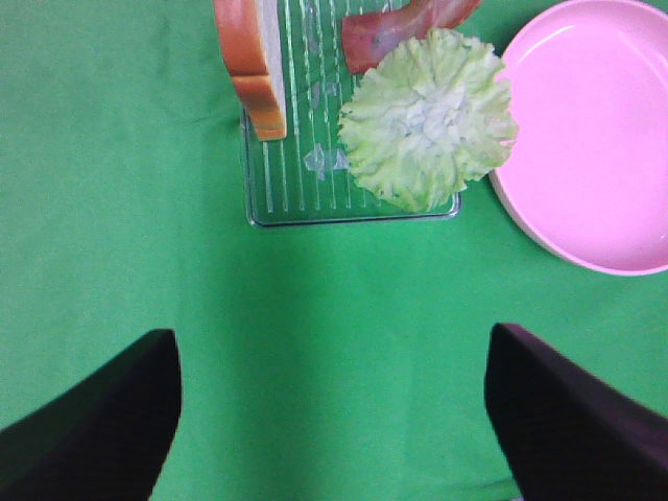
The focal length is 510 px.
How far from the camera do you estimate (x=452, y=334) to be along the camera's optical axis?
369 mm

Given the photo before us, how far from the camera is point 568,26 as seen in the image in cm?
39.3

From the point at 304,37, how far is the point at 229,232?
148 mm

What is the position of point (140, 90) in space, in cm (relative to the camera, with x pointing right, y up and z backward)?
(-12.5, 9.0, -33.9)

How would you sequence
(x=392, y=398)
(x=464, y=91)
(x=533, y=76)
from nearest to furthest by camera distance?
(x=464, y=91), (x=392, y=398), (x=533, y=76)

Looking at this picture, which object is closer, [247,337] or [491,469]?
[247,337]

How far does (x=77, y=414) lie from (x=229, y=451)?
10.86 inches

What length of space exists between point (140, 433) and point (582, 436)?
0.077m

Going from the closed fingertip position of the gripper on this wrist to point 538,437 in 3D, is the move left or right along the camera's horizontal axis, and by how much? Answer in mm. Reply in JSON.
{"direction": "right", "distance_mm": 38}

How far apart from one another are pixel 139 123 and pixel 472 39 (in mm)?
218

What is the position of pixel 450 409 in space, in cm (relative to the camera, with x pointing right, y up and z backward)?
(8.3, -12.8, -36.5)

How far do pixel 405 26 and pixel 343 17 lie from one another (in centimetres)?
4.5

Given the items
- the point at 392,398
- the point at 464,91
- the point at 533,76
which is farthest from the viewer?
the point at 533,76

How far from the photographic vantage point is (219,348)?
13.17 inches

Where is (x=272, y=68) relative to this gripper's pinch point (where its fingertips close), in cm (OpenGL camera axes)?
(-3.1, 11.6, -15.4)

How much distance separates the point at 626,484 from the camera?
0.069 meters

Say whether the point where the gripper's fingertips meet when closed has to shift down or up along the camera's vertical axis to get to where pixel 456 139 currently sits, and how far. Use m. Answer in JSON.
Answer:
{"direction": "up", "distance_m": 0.087}

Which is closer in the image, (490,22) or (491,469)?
(491,469)

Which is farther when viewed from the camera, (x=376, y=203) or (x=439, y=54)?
(x=376, y=203)

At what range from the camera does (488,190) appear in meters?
0.385

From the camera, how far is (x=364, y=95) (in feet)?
1.190

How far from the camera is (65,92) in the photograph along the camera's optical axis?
0.330m

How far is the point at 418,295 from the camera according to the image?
36.6 cm

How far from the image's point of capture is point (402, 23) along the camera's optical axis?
372mm

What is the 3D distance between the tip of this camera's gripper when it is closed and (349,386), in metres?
0.242

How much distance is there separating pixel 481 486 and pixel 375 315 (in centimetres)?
14.3

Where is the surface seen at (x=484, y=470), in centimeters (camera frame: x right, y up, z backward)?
(10.8, -17.1, -36.7)
